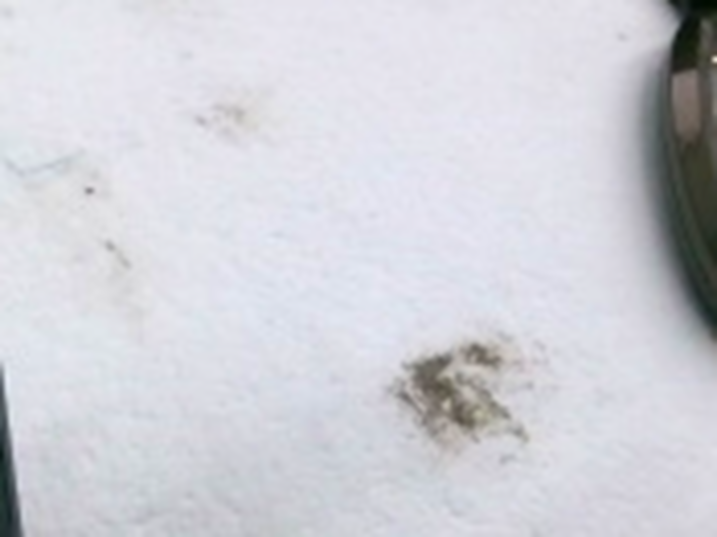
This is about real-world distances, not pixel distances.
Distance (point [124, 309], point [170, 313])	8 millimetres.
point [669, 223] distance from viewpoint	189 millimetres.
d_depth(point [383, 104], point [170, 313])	43 millimetres.
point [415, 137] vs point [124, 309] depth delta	40 millimetres.
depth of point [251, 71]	194 millimetres.
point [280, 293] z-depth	159 millimetres.
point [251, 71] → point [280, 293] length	58 millimetres.
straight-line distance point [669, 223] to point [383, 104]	66 millimetres.
